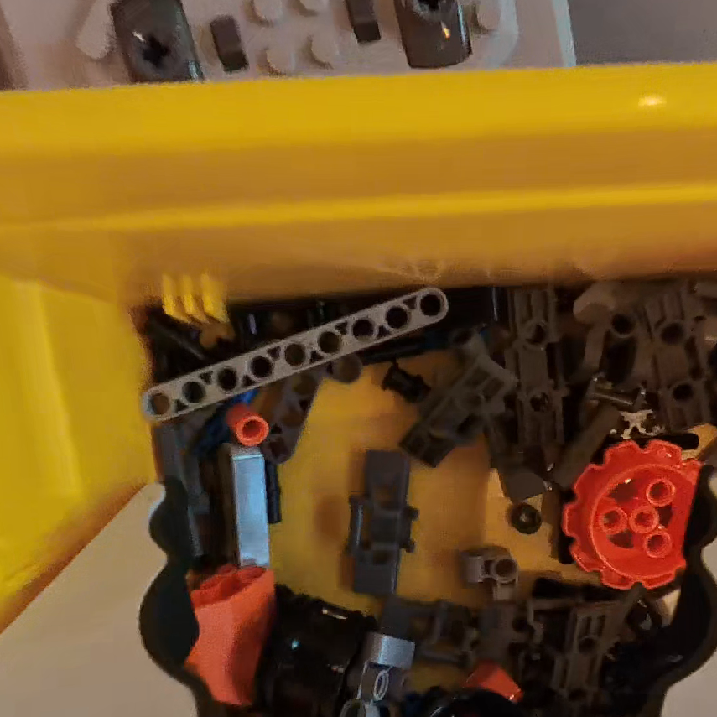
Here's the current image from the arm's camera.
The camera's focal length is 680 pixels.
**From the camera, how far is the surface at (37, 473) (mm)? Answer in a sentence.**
The surface at (37, 473) has a depth from the camera of 117 millimetres.

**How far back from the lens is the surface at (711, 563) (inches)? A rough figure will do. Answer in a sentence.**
The range from the camera to the surface at (711, 563) is 4 inches.

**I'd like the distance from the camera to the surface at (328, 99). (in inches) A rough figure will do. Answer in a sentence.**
The surface at (328, 99) lies at roughly 3 inches from the camera.

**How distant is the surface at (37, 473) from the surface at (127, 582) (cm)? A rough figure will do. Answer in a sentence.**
Going straight from the surface at (127, 582) to the surface at (37, 473) covers 3 centimetres.

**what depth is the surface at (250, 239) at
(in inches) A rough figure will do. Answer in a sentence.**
Along the camera's viewing axis, the surface at (250, 239) is 4 inches out.

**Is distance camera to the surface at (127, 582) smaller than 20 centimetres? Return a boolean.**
True

